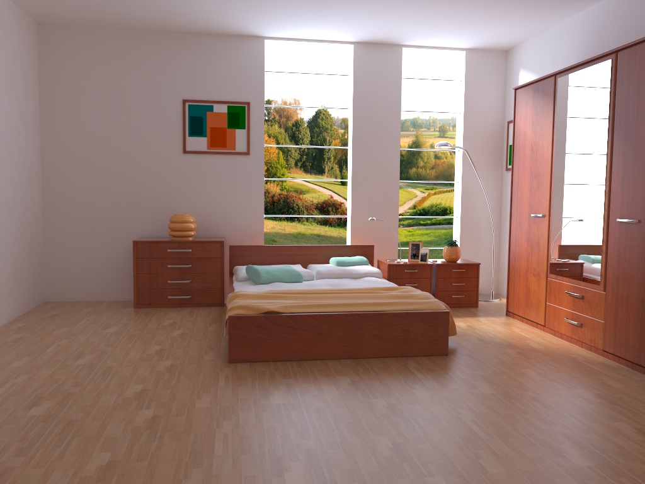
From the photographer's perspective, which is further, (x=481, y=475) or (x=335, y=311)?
(x=335, y=311)

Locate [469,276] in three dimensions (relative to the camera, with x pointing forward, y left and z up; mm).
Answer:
(5283, -1391, -331)

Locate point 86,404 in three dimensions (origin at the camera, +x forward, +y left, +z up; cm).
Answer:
(273, 115, -80)

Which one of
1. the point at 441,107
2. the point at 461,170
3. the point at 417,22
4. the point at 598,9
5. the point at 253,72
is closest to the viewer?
the point at 598,9

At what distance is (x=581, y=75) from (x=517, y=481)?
2970 millimetres

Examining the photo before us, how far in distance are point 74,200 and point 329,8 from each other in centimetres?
295

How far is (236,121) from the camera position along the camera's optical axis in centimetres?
550

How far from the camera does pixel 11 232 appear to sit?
178 inches

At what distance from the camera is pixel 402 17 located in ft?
15.9

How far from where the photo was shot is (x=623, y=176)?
3.48 meters

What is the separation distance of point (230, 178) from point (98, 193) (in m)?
1.25

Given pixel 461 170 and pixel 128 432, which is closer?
pixel 128 432

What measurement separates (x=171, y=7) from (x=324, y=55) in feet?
10.9

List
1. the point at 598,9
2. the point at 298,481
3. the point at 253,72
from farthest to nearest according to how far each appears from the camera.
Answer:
the point at 253,72, the point at 598,9, the point at 298,481

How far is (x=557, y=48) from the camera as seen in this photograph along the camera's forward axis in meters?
4.99

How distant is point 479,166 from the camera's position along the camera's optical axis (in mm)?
5947

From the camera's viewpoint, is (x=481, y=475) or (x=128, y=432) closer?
(x=481, y=475)

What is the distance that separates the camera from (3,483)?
1983mm

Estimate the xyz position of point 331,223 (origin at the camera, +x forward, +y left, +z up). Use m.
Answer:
(7.85, -0.12, 0.26)

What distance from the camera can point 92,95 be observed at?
17.3ft

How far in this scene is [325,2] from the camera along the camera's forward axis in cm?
451

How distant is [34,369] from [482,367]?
8.77ft

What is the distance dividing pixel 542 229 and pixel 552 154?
579 mm
